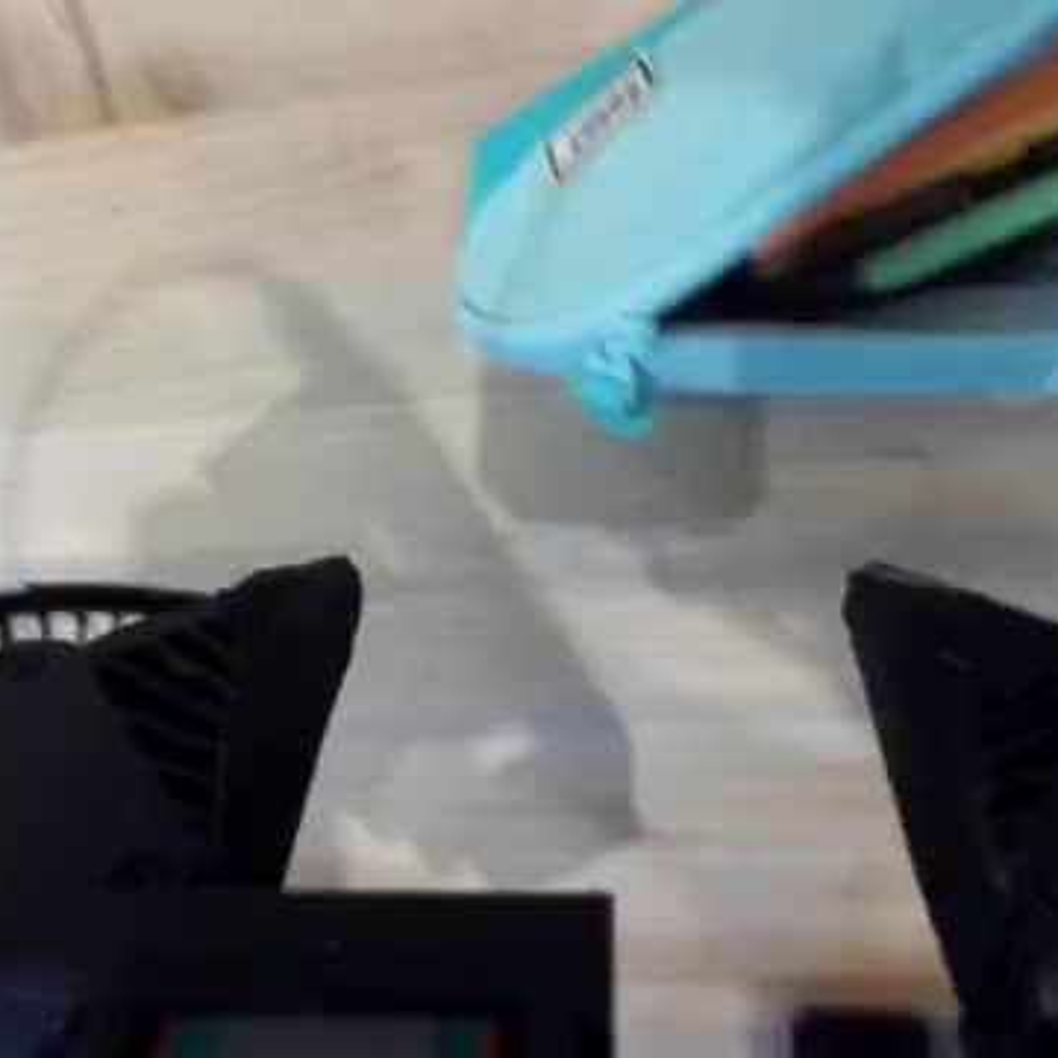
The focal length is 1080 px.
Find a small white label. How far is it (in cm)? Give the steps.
Pixel: (624, 92)
Edges: (550, 166), (650, 71)
Span in the image = √((650 − 550)² + (166 − 71)²) = 138 px
Physical span ≈ 3.2 cm
Depth = focal length × physical span / span in the image = 1080 × 3.2 / 138 = 25.0 cm
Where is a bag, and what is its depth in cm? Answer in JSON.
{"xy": [762, 92], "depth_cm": 21.5}
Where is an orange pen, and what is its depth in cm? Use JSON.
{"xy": [1041, 89], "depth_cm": 23.5}
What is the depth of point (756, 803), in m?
0.359
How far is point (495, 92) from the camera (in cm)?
30.2
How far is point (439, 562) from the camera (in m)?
0.354
